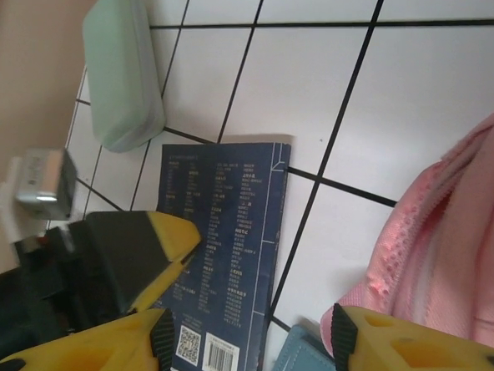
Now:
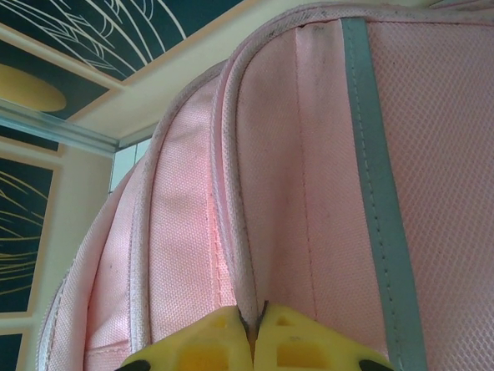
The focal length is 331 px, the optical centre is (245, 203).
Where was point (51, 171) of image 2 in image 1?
out of view
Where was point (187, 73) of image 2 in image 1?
out of view
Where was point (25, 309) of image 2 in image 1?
out of view
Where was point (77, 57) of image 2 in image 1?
out of view
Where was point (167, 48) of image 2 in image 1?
out of view
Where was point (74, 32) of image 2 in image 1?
out of view
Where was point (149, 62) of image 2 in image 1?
out of view
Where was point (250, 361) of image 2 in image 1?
on the gripper
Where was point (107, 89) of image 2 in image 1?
out of view
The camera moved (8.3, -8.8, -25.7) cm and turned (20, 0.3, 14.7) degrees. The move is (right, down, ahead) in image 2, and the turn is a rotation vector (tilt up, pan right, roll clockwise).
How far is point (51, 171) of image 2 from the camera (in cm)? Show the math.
In image 1: out of view, so can't triangulate
Estimated depth ≈ 73.3 cm
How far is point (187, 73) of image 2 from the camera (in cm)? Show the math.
In image 1: out of view, so can't triangulate
Estimated depth ≈ 51.6 cm
